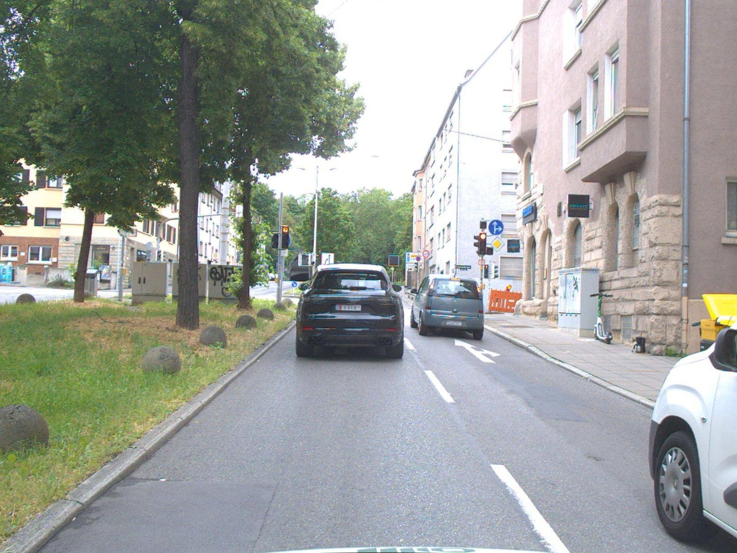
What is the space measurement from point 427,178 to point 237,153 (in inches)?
2141

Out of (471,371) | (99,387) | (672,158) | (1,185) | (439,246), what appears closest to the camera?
(99,387)

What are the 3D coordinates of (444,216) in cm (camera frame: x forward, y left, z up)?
(5832, -600, 447)

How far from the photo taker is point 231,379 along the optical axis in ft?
33.1

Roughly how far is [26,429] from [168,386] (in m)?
3.13

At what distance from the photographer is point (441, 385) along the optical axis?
34.1 ft

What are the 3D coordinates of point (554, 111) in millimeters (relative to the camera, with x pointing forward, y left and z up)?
(25880, -6494, 5483)

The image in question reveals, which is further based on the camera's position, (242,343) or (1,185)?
(1,185)

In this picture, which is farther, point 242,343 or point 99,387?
point 242,343

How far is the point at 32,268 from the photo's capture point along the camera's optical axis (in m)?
61.9

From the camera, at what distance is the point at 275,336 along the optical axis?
1659 centimetres

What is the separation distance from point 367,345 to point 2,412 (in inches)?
303

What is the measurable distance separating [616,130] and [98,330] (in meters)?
12.6

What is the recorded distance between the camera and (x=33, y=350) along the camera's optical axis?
9.78 metres

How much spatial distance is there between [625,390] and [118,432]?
790 cm

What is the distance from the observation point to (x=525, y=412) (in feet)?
28.7

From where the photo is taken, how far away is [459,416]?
26.7 feet

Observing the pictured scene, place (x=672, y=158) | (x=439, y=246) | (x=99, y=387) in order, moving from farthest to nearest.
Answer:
1. (x=439, y=246)
2. (x=672, y=158)
3. (x=99, y=387)

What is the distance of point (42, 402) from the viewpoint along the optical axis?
268 inches

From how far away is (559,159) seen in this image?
25120 mm

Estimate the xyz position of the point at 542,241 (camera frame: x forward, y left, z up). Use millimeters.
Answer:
(27315, -6413, 1220)

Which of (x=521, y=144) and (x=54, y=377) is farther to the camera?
(x=521, y=144)

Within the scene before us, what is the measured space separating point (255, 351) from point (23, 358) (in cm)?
491
